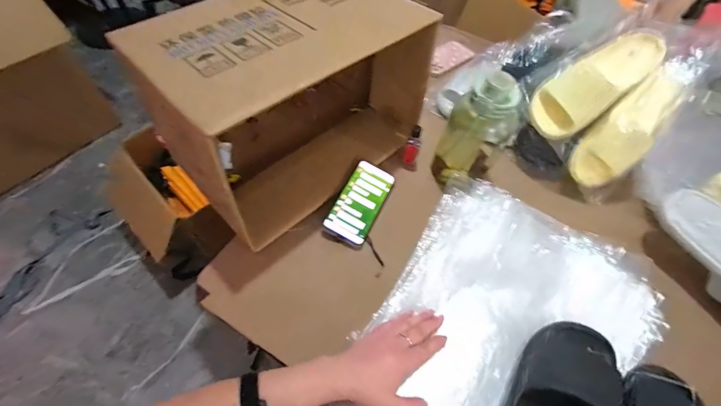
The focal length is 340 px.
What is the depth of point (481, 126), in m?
0.536
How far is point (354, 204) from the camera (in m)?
0.597
